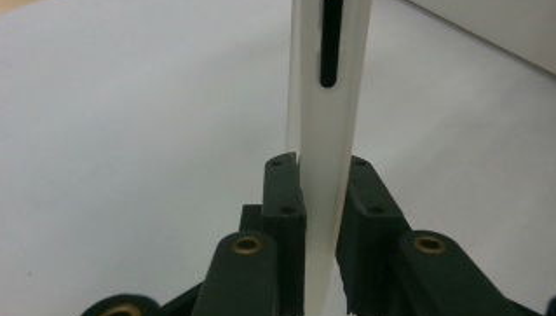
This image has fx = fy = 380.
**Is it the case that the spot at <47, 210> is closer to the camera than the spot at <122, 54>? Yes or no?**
Yes

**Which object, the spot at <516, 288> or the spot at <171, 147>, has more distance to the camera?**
The spot at <171, 147>

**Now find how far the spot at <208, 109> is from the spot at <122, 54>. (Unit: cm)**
8.5 cm

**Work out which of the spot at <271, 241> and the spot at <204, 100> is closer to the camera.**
The spot at <271, 241>

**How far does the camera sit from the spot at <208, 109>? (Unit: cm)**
24.9 cm

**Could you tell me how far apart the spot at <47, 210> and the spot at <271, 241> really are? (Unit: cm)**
17.0 cm

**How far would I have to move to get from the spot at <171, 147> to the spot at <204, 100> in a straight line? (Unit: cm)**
4.5 cm

